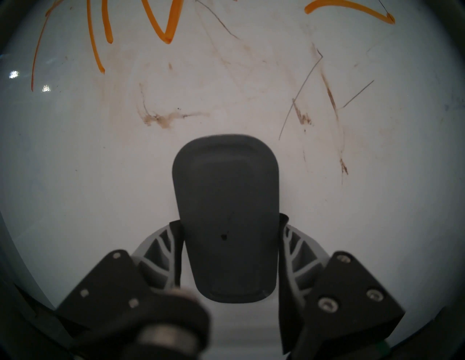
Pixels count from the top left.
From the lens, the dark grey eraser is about 9.4 cm away.
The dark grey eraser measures 5.8 cm across.
